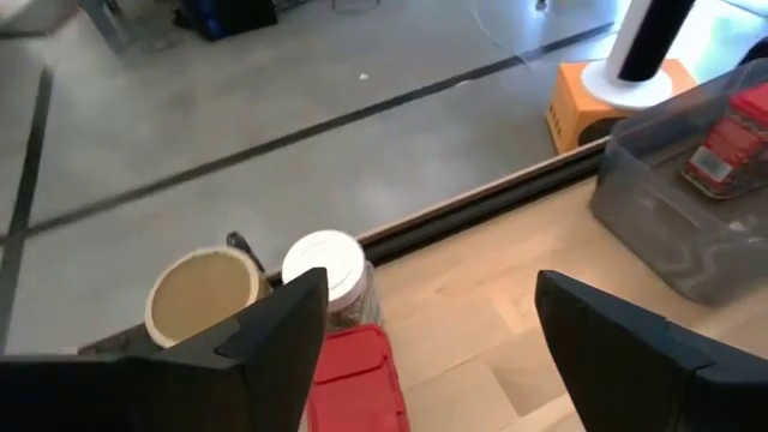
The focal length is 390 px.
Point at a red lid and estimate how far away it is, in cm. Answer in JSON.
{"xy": [355, 403], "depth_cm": 19.3}
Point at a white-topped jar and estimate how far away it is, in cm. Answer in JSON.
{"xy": [329, 250], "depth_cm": 21.6}
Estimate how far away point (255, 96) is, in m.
1.96
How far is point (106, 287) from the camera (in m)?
1.34
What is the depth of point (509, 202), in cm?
34.5
